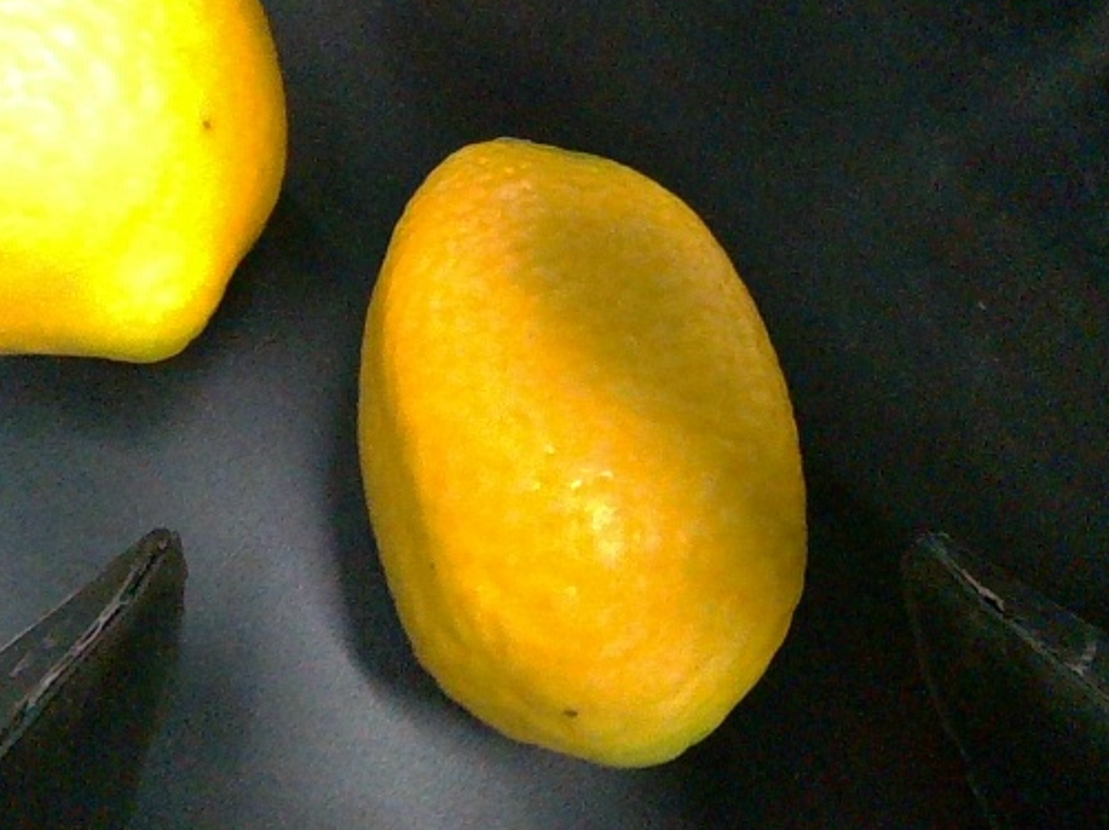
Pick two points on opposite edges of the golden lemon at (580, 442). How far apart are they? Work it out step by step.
Physical size ≈ 7.3 cm
Endpoints: (565, 152), (597, 762)
Size in the image = √((597 − 565)² + (762 − 152)²) = 611 px
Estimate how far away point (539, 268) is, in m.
0.10
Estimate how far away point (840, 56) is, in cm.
17.7
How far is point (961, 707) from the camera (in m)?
0.09
